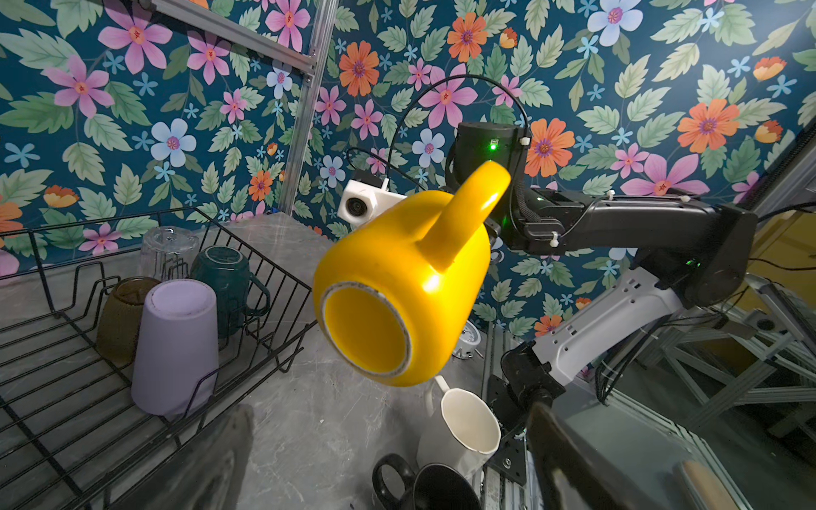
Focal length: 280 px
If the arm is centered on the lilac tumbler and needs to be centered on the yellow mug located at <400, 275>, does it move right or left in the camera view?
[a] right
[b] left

[a]

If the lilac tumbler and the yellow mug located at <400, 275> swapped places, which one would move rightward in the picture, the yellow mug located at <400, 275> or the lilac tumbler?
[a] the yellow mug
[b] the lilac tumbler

[b]

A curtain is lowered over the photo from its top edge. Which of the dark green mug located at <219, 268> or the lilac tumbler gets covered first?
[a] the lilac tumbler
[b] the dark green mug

[b]

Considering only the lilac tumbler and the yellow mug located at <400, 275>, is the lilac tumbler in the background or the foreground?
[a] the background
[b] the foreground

[a]

